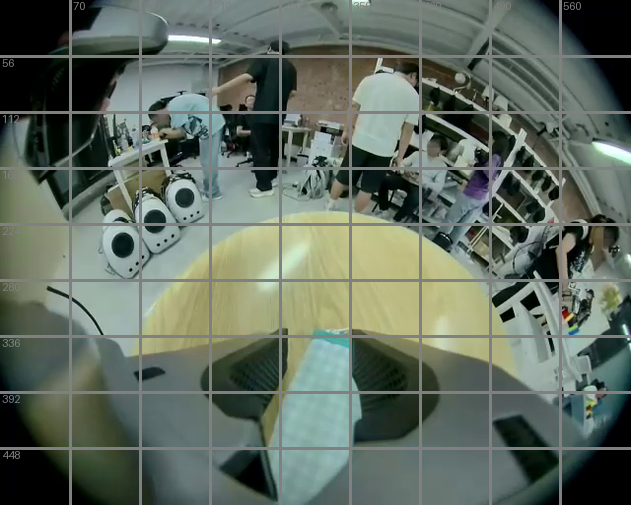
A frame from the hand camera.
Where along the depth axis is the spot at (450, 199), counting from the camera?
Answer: 1.60 m.
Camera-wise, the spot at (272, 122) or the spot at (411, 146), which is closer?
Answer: The spot at (272, 122).
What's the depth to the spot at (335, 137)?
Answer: 2.07 m.
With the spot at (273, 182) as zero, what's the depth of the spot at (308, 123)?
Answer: 0.39 m.
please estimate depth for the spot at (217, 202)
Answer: 1.52 m.
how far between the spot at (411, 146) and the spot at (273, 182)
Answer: 2.06 m.
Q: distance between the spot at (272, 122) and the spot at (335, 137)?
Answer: 1.32 m.
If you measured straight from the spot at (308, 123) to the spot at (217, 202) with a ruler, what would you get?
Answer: 2.47 m.
